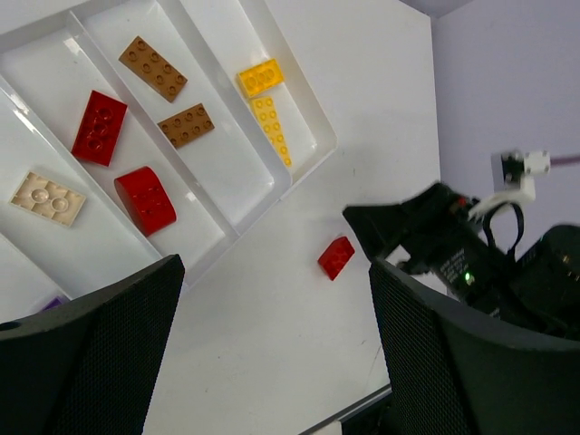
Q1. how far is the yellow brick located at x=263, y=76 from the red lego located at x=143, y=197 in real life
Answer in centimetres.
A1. 21.7 centimetres

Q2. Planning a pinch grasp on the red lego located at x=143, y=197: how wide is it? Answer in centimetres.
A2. 4.0 centimetres

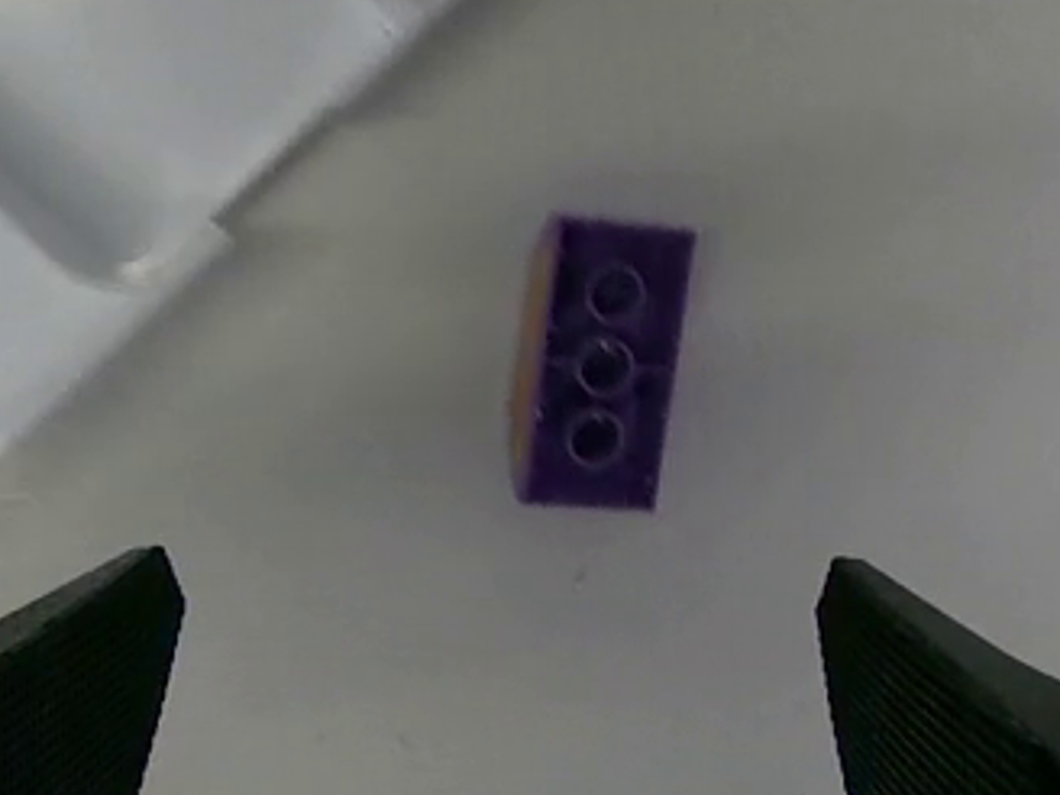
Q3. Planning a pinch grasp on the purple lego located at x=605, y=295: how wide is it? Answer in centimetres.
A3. 3.3 centimetres

